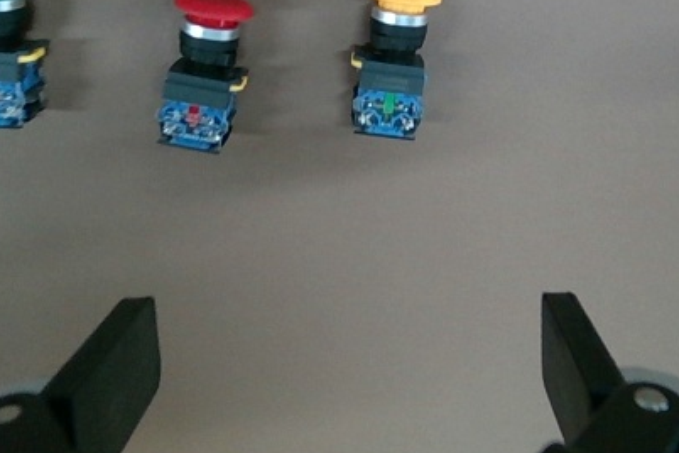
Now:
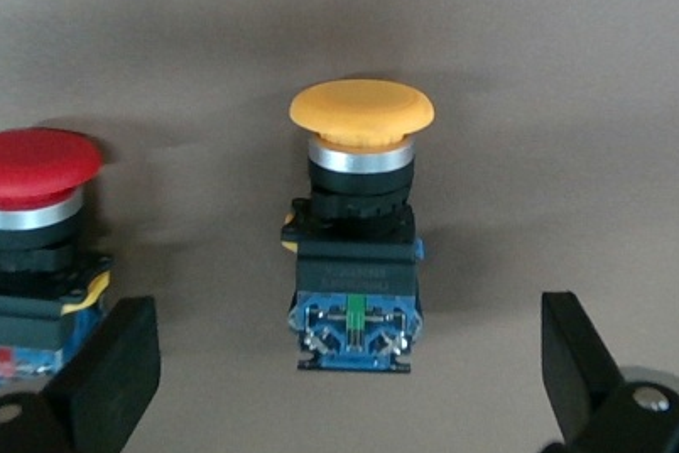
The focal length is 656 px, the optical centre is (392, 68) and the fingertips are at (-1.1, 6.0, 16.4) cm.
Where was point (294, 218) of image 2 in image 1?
[357, 51]
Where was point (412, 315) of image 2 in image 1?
[419, 107]
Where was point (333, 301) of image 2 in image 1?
[377, 96]
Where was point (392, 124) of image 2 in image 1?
out of view
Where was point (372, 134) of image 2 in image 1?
[410, 4]
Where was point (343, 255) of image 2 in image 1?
[385, 70]
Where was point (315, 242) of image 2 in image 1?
[370, 61]
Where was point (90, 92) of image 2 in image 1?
out of view
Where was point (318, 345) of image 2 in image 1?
[366, 121]
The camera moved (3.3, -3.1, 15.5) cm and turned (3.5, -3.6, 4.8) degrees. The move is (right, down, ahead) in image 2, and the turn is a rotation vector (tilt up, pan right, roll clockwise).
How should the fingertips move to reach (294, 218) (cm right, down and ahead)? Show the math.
In image 1: (357, 51)
Lens distortion: small
With the camera's turn undone = (357, 51) rotated by (-3.5, 3.6, -4.8) degrees = (399, 92)
Parallax in y = 92 - 218 = -126 px
Pixels from centre = 92 - 68 = 24 px
Depth = (focal length * move down - pixels from centre * move ahead) / parallax = (656 * (-3.1) - 24 * 15.5) / (-126) = (-2033.6 - 372) / (-126) = -2405.6 / (-126) = 19.1 cm
Right of the camera = (x - centre x) * depth / focal length = (294 - 392) * 19.1 / 656 = -2.9 cm
Down from the camera = (y - centre y) * depth / focal length = (218 - 68) * 19.1 / 656 = 4.4 cm
From the fingertips = (right, down, depth) - fingertips = (-2.9, 4.4, 19.1) - (-1.1, 6.0, 16.4) = (-1.8, -1.6, 2.7) cm
Between the fingers? no
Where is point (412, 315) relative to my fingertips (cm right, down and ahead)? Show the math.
In image 1: (419, 107)
Lens distortion: small
With the camera's turn undone = (419, 107) rotated by (-3.5, 3.6, -4.8) degrees = (466, 143)
Parallax in y = 143 - 315 = -172 px
Pixels from centre = 143 - 68 = 75 px
Depth = (focal length * move down - pixels from centre * move ahead) / parallax = (656 * (-3.1) - 75 * 15.5) / (-172) = (-2033.6 - 1162.5) / (-172) = -3196.1 / (-172) = 18.6 cm
Right of the camera = (x - centre x) * depth / focal length = (412 - 392) * 18.6 / 656 = 0.6 cm
Down from the camera = (y - centre y) * depth / focal length = (315 - 68) * 18.6 / 656 = 7.0 cm
From the fingertips = (right, down, depth) - fingertips = (0.6, 7.0, 18.6) - (-1.1, 6.0, 16.4) = (1.7, 1.0, 2.2) cm
Between the fingers? no
